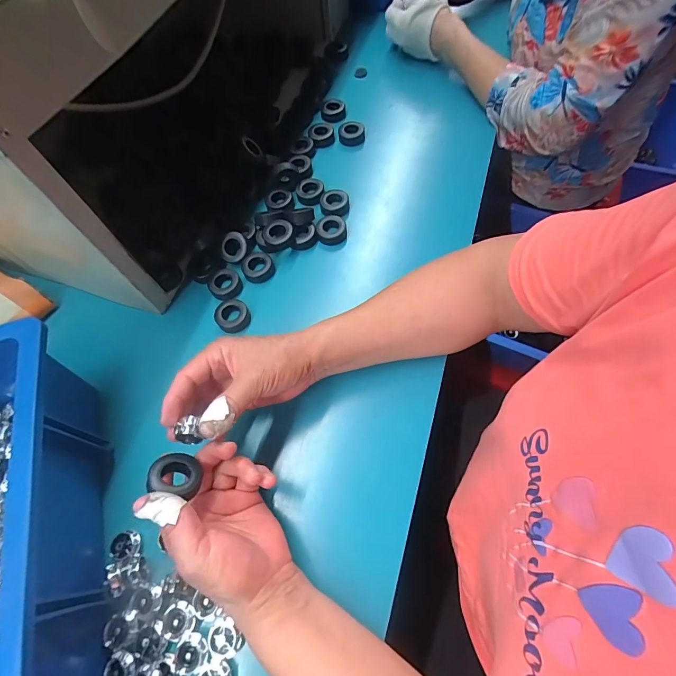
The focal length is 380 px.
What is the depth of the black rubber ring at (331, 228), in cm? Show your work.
Opposite edges: (316, 230), (346, 230)
Real size ≈ 3.8 cm
Apparent size = 346 - 316 = 30 px
Depth = focal length × real size / apparent size = 380 × 3.8 / 30 = 48.1 cm
